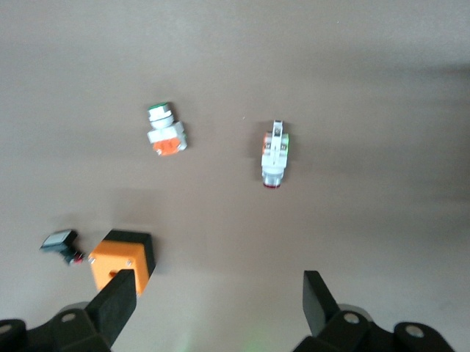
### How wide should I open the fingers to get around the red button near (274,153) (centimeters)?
Just about 3.0 cm.

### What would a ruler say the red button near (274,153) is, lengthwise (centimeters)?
Roughly 8.5 cm.

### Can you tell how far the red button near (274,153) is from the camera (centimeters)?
It's roughly 34.2 cm from the lens.

